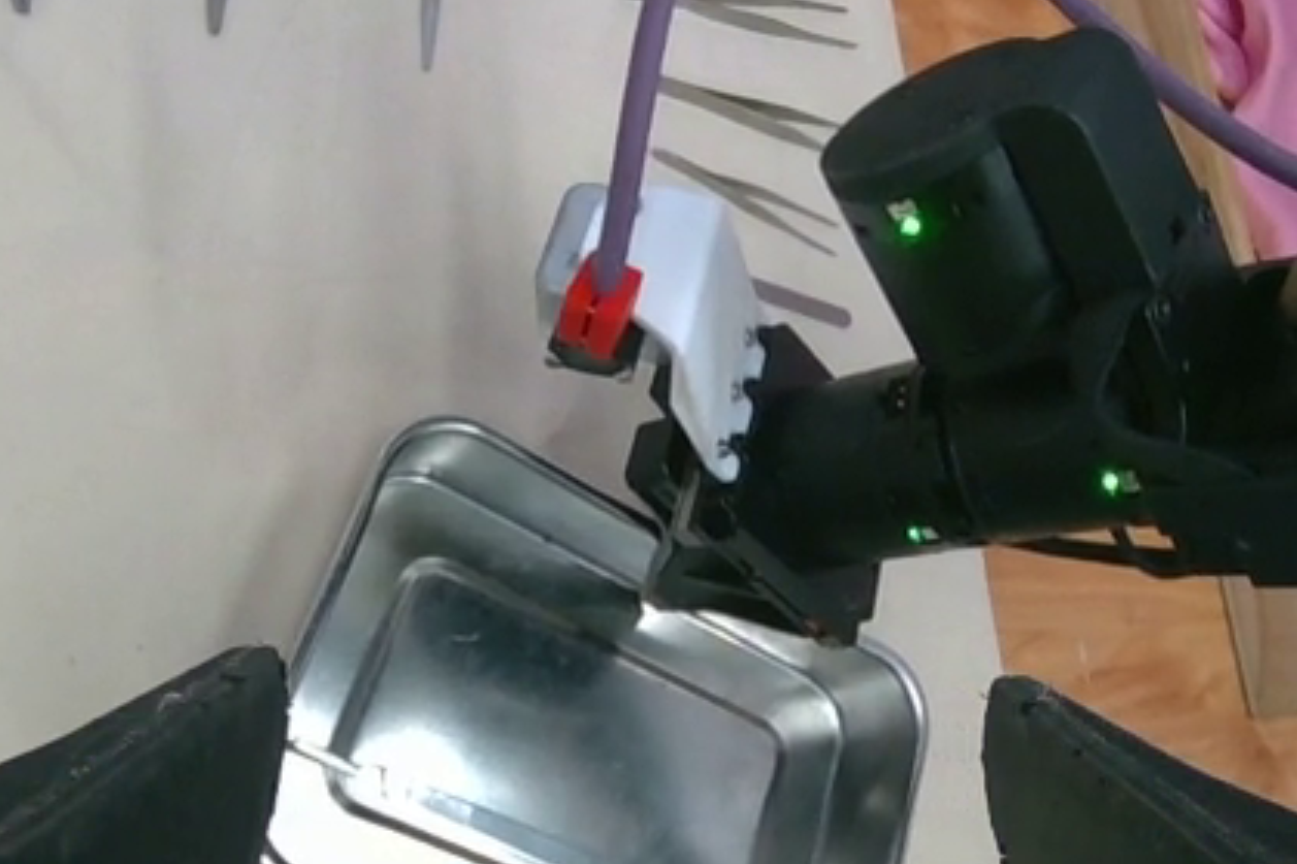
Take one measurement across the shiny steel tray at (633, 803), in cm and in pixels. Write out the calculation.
Actual size: about 22.9 cm
Opposite edges: (309, 629), (902, 845)
Apparent size = sqrt((902 - 309)^2 + (845 - 629)^2) = 631 px
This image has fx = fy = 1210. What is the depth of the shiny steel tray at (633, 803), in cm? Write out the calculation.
Distance from the camera = focal length * actual size / apparent size = 1210 * 22.9 / 631 = 43.9 cm
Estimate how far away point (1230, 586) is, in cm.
66.4
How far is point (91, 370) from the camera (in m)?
0.381
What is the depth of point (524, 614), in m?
0.440
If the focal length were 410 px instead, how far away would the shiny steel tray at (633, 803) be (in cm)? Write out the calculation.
Distance from the camera = focal length * actual size / apparent size = 410 * 22.9 / 631 = 14.9 cm
